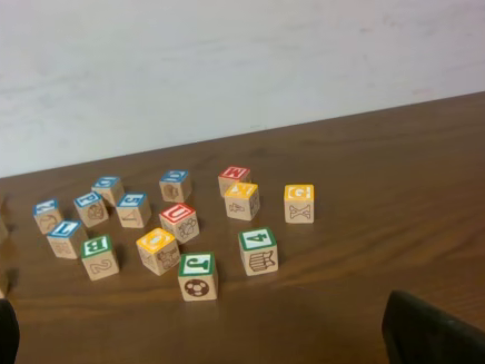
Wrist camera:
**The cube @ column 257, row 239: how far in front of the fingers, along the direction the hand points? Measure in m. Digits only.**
0.214

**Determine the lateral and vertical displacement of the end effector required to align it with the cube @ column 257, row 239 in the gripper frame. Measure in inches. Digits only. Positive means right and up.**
(+2.3, -4.0)

